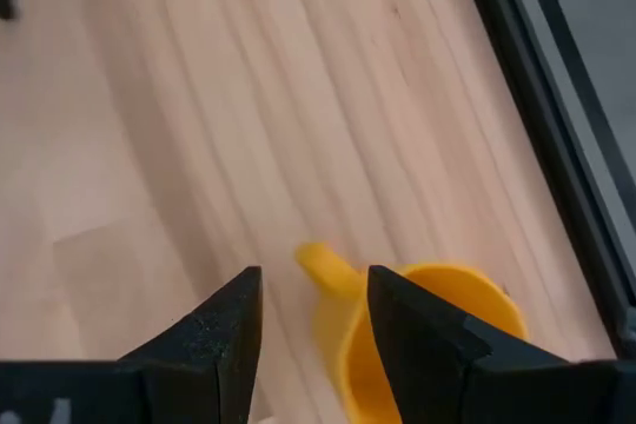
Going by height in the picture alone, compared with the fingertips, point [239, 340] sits lower.
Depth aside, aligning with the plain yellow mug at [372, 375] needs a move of 4.5 cm right and 12.3 cm down.
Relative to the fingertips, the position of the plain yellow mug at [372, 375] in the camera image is lower.
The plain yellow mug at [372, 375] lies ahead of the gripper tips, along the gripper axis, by 9.1 cm.
